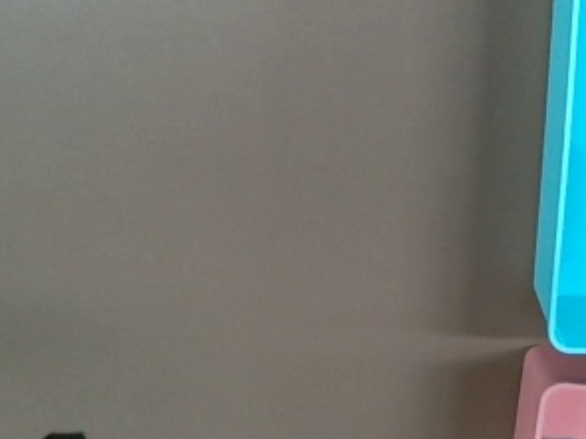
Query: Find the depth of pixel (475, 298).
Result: 0.596 meters
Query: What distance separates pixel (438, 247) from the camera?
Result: 0.592 meters
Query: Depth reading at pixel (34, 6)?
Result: 0.593 meters
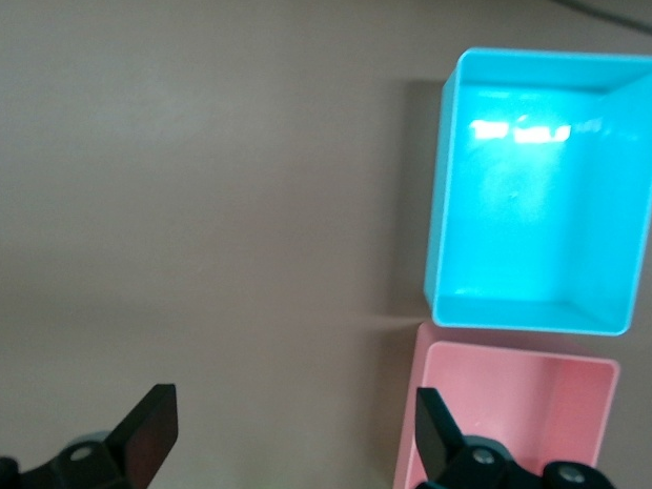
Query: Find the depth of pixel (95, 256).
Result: 0.591 meters
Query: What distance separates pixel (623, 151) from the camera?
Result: 0.502 meters
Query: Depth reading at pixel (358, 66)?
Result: 0.535 meters
